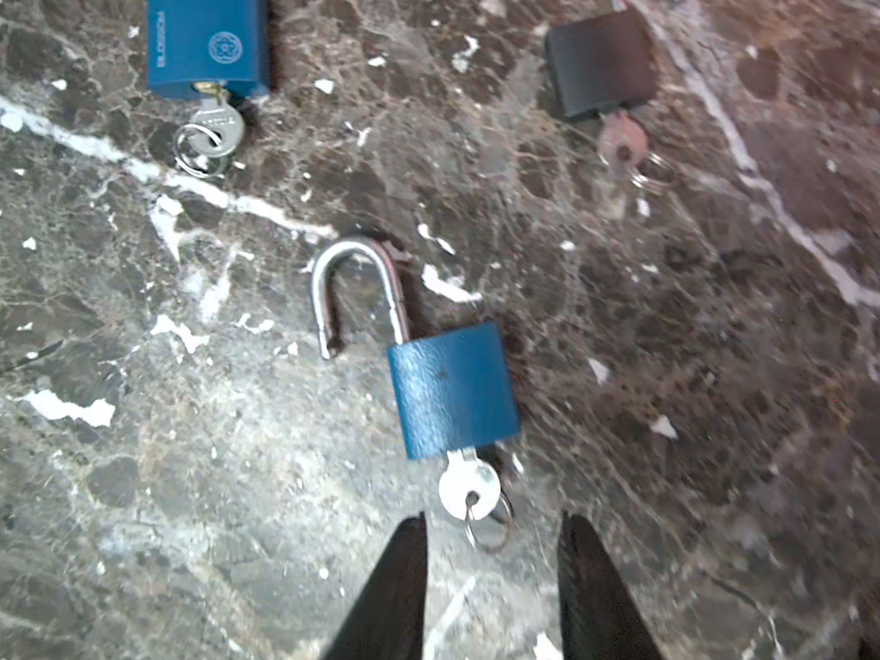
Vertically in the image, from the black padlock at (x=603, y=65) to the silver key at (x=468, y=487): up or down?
down
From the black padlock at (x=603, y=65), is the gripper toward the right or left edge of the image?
left
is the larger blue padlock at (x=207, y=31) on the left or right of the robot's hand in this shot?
left
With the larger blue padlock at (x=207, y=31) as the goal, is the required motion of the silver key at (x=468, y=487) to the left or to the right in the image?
left
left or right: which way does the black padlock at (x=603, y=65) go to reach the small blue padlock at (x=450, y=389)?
left
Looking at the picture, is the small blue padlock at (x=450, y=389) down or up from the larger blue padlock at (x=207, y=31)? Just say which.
down
